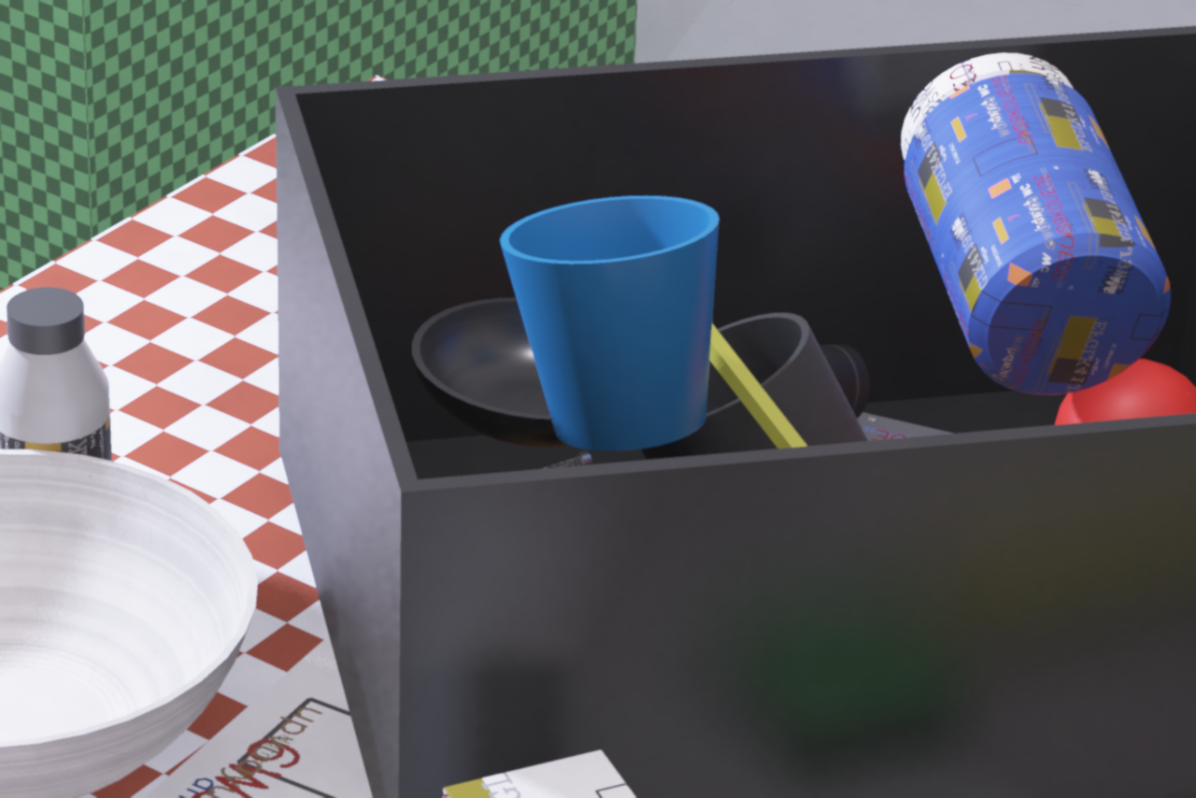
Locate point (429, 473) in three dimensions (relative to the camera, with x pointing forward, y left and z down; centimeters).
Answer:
(170.0, 7.0, 3.1)

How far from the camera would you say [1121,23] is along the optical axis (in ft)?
13.139

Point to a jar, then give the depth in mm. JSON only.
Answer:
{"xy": [1032, 226], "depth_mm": 1556}

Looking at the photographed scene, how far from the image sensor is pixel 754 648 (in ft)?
4.739

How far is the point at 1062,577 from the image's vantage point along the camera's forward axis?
1456mm

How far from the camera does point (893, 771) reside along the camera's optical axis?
58.52 inches

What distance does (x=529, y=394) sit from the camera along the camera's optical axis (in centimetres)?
157.9

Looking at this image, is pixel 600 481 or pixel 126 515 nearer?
pixel 600 481

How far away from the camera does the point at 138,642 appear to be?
1.567 meters

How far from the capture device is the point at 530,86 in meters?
1.644

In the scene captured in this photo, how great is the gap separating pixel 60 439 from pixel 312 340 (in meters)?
0.105

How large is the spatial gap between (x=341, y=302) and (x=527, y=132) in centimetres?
19.4

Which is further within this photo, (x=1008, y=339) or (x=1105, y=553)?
(x=1008, y=339)

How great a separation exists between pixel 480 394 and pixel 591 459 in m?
0.137

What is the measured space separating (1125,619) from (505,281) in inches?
13.35

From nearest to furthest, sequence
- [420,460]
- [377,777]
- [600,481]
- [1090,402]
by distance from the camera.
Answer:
[600,481] → [377,777] → [1090,402] → [420,460]

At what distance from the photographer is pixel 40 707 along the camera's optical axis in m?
1.549

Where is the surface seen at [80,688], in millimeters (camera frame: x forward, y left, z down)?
(1561, 197, 110)
